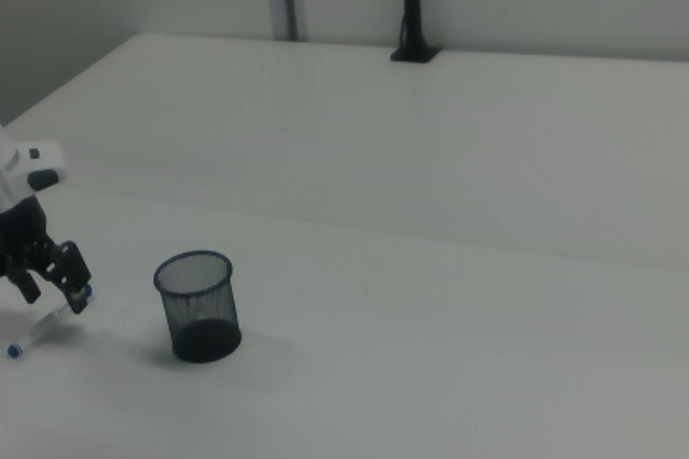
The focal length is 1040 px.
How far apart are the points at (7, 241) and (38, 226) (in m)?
0.039
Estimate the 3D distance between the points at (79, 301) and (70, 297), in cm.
1.1
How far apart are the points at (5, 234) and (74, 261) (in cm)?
8.4
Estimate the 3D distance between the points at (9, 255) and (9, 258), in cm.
0.6
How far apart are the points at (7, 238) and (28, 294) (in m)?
0.141
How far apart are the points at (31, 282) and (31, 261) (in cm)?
9.4
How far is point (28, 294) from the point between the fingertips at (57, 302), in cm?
4.0
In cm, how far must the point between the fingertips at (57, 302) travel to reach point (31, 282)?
4.3
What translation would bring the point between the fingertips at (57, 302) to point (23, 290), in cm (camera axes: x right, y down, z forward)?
-4.2, -1.5, 0.0
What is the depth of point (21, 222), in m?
1.157
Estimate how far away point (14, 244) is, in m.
1.167
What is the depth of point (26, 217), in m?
1.161
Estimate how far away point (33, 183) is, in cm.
113.3
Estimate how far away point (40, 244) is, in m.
1.184
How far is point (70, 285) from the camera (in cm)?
120.4
